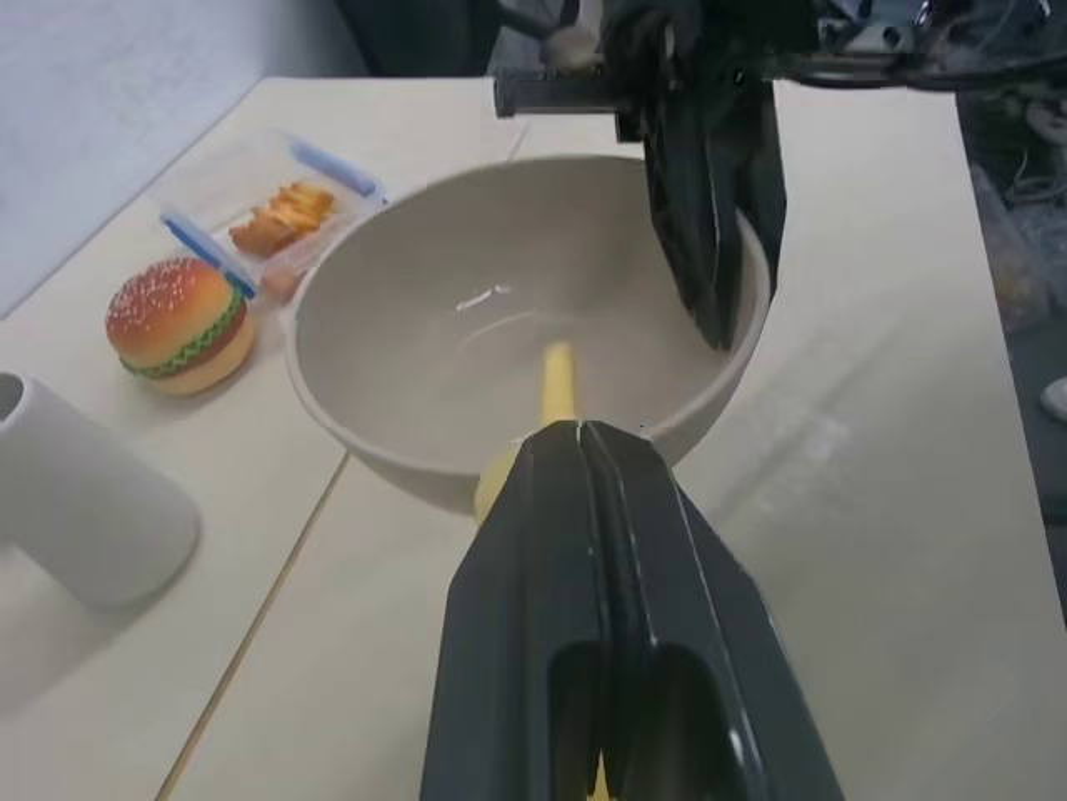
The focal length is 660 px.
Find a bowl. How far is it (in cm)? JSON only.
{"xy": [427, 316], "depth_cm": 22.9}
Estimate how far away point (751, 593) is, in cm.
6.2
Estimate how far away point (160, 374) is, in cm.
43.1
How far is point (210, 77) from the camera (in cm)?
74.2
